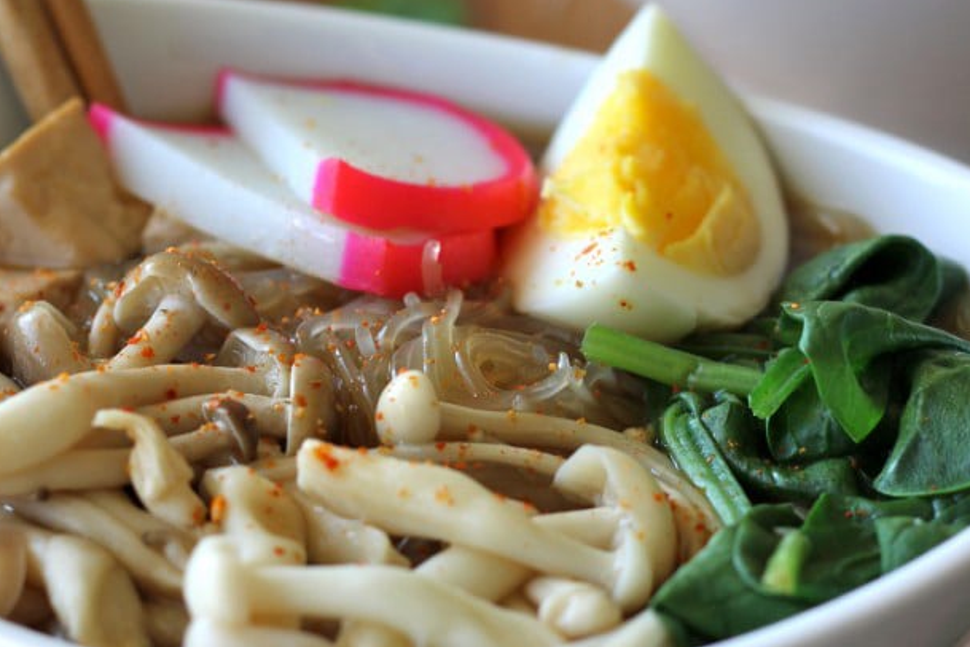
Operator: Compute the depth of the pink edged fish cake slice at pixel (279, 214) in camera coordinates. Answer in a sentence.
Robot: The camera is separated from the pink edged fish cake slice at pixel (279, 214) by 395 millimeters.
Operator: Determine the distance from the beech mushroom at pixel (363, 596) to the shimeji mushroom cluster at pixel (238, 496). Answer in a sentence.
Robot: The distance separating the beech mushroom at pixel (363, 596) and the shimeji mushroom cluster at pixel (238, 496) is roughly 22 millimeters.
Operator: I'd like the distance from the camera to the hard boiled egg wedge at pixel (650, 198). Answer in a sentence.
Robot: The z-distance from the camera to the hard boiled egg wedge at pixel (650, 198) is 390 millimeters.
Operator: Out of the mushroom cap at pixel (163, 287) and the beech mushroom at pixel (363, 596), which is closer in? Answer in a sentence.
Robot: Of the mushroom cap at pixel (163, 287) and the beech mushroom at pixel (363, 596), the shallower in depth is the beech mushroom.
